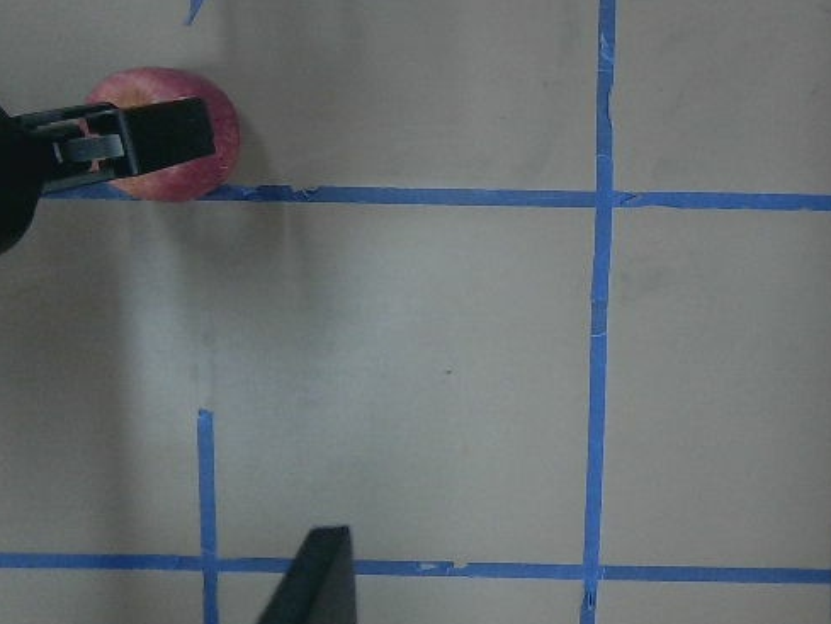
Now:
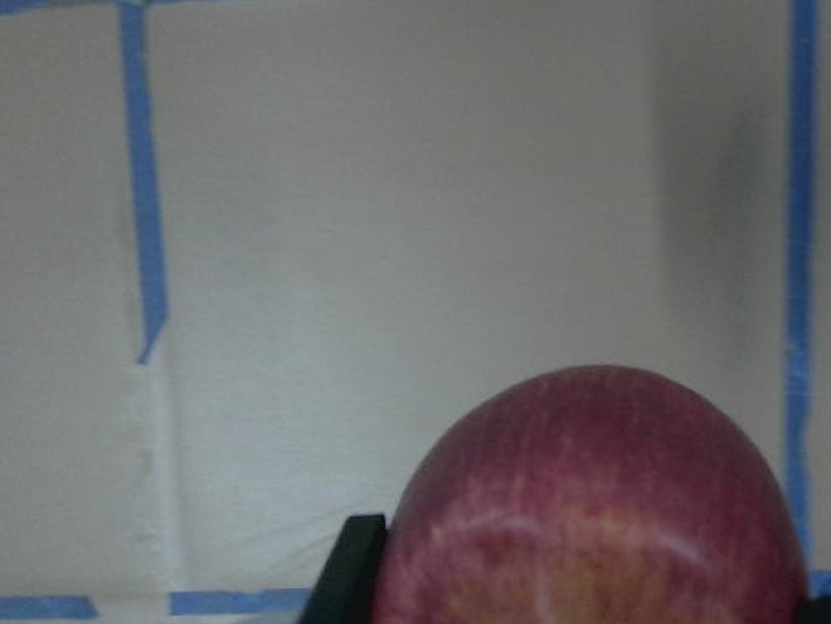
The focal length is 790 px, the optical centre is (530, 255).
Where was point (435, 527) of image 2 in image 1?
moved
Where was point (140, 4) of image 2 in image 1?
out of view
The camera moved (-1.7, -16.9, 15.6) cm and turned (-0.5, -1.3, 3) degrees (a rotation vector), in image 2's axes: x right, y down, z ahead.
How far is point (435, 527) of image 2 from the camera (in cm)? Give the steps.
Match in image 1: it moved, so can't triangulate
Depth: about 13.5 cm
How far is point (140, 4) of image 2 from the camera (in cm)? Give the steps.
Match in image 1: out of view, so can't triangulate
Depth: about 29.8 cm
